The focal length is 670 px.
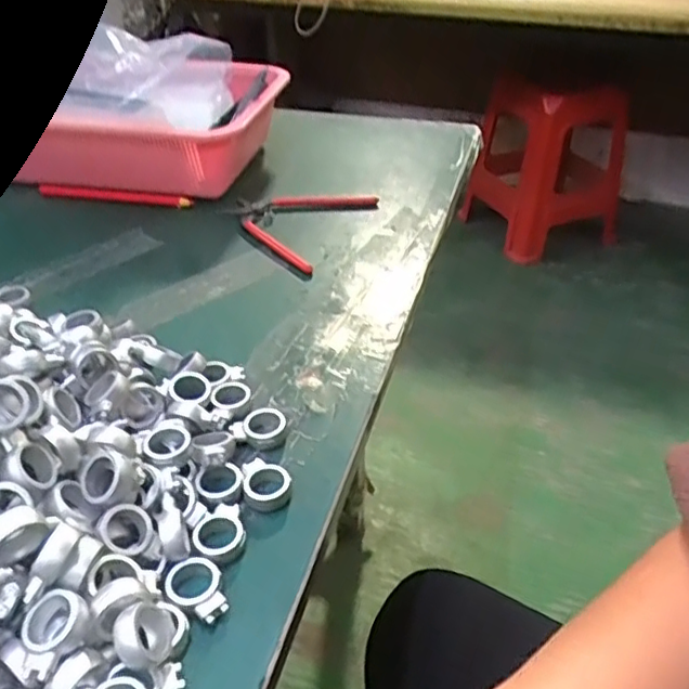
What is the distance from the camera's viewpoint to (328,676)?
100.4cm

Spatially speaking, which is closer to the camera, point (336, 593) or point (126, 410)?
point (126, 410)

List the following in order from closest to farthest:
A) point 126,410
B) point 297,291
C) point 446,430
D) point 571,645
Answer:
point 571,645, point 126,410, point 297,291, point 446,430

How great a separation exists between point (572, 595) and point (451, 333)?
2.464ft

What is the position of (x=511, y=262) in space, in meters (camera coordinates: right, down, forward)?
(0.472, -0.231, 1.883)

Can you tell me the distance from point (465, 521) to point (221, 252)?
847mm

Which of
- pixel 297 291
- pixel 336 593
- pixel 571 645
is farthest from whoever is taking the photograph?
pixel 336 593

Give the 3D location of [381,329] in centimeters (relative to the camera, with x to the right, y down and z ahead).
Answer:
(2.7, -1.1, 48.6)

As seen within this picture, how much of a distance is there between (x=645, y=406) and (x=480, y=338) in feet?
1.39

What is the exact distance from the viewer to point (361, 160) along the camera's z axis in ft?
2.42

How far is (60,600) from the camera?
0.917 ft

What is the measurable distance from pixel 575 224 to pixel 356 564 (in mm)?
1243

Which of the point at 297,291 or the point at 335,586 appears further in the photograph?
the point at 335,586

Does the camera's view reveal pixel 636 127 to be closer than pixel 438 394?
No

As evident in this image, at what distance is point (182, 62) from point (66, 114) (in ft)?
0.39

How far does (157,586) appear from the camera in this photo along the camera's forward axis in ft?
1.02

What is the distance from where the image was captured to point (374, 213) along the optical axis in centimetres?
62.7

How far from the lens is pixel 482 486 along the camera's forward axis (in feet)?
4.23

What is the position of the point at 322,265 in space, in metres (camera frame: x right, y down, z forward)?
(-0.018, -0.065, 0.554)

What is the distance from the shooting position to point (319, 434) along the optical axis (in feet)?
1.33

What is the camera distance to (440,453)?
134.2 centimetres

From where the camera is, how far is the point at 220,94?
2.255ft

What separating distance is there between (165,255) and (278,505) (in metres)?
0.30
